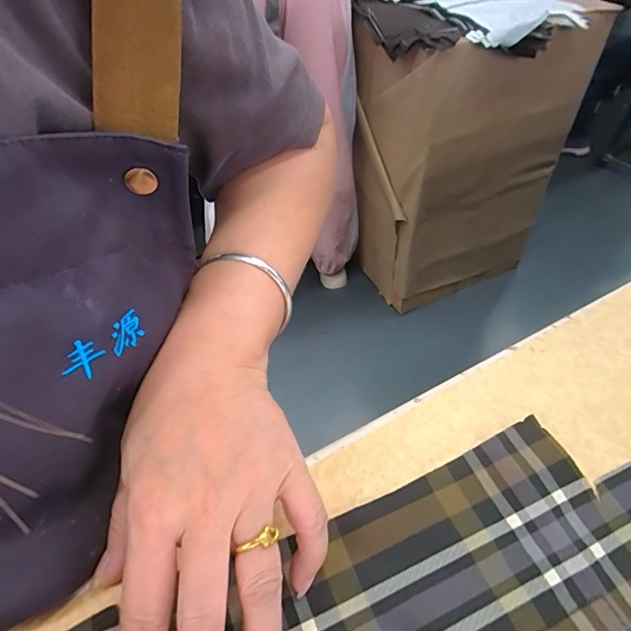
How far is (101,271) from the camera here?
173mm

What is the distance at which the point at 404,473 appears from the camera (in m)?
0.241

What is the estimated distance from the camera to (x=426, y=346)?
137.8 cm

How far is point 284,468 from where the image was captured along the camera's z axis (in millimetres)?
199

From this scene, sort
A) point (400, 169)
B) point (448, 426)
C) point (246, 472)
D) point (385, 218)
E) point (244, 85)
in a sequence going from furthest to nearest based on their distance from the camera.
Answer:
point (385, 218)
point (400, 169)
point (448, 426)
point (244, 85)
point (246, 472)

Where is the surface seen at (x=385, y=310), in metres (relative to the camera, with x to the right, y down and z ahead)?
(0.230, -0.018, 1.403)

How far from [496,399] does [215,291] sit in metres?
0.181

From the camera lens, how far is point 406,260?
1162 mm

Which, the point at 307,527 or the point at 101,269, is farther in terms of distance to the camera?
the point at 307,527

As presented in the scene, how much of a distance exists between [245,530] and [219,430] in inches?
1.70

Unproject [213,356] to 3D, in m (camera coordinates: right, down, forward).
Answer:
(-0.049, 0.020, 0.208)

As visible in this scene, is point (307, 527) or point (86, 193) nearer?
point (86, 193)

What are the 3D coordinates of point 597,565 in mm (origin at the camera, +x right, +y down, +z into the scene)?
(136, 121, 207)

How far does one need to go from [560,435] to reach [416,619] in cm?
12.9

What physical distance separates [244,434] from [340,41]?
3.199 ft

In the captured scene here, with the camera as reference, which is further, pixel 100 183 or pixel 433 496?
pixel 433 496

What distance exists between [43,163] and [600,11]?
3.507ft

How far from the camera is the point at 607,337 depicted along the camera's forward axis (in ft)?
0.970

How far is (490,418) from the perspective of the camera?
258 mm

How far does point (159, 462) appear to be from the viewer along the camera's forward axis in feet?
0.611

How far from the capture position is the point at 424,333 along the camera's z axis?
1386mm

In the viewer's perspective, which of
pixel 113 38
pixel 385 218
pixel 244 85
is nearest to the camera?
pixel 113 38

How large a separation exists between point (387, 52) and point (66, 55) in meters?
0.830
